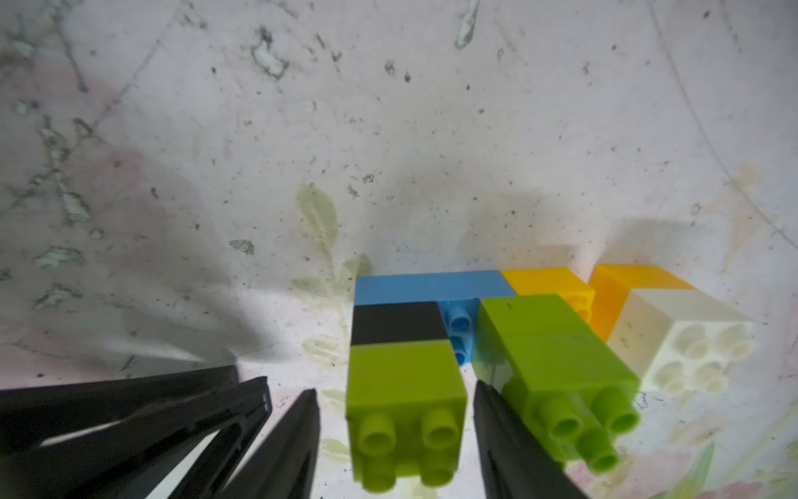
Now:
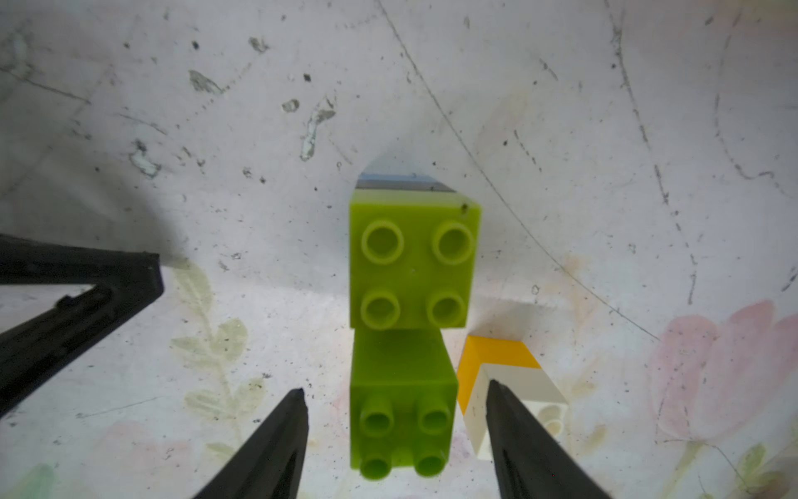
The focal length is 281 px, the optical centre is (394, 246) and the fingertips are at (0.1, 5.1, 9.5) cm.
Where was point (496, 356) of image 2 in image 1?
[646, 281]
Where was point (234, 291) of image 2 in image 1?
[362, 222]
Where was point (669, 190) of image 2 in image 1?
out of view
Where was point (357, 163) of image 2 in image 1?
[521, 50]
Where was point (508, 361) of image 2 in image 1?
[663, 284]
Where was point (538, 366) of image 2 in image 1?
[697, 289]
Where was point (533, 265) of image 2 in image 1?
[699, 180]
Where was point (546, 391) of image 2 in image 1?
[722, 311]
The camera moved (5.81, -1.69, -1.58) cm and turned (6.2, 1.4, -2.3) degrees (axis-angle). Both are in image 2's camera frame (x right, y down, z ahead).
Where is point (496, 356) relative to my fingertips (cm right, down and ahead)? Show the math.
In image 1: (646, 281)
Lens distortion: small
Without the rotation = (646, 281) rotated by (-6.2, -1.4, 2.3) degrees = (637, 321)
Parallax in x = 637 - 496 = 141 px
Pixels from centre = 637 - 394 = 243 px
Depth = (focal length * move right - pixels from centre * move ahead) / parallax = (281 * 5.81 - 243 * (-1.58)) / 141 = (1632.61 - (-383.94)) / 141 = 2016.55 / 141 = 14.3 cm
Right of the camera: about 5.2 cm
Down from the camera: about 5.2 cm
From the fingertips = (right, down, depth) - fingertips = (5.2, 5.2, 14.3) - (0.1, 5.1, 9.5) = (5.1, 0.1, 4.8) cm
Would closing now pinch that exact spot? no
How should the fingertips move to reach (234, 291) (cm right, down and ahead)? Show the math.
In image 1: (362, 222)
Lens distortion: small
Without the rotation = (362, 222) rotated by (-6.2, -1.4, 2.3) degrees = (356, 251)
Parallax in x = 356 - 234 = 122 px
Pixels from centre = 356 - 394 = -38 px
Depth = (focal length * move right - pixels from centre * move ahead) / parallax = (281 * 5.81 - (-38) * (-1.58)) / 122 = (1632.61 - 60.04) / 122 = 1572.57 / 122 = 12.9 cm
Right of the camera: about -7.4 cm
Down from the camera: about 1.9 cm
From the fingertips = (right, down, depth) - fingertips = (-7.4, 1.9, 12.9) - (0.1, 5.1, 9.5) = (-7.5, -3.2, 3.4) cm
Would closing now pinch that exact spot? no
